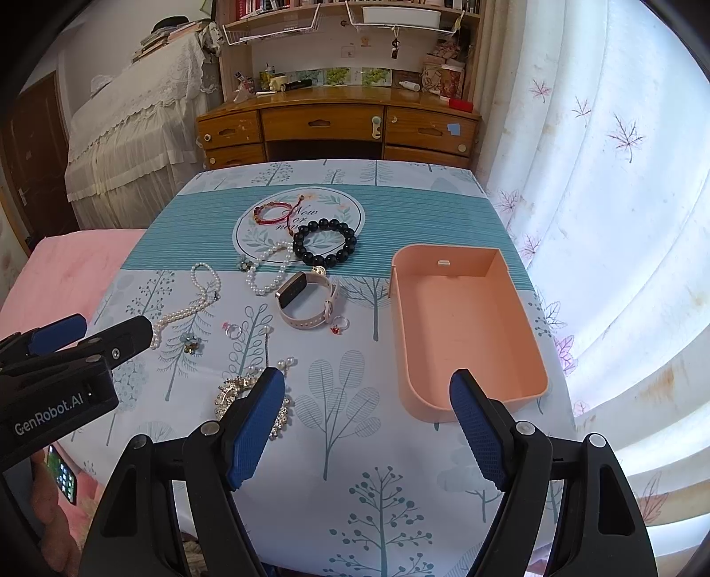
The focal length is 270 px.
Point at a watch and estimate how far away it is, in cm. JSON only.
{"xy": [299, 281], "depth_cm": 29.4}
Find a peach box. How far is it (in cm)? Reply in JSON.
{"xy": [457, 307], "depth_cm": 29.5}
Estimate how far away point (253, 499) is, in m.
0.171
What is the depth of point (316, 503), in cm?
17.4
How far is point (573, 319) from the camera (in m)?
0.378
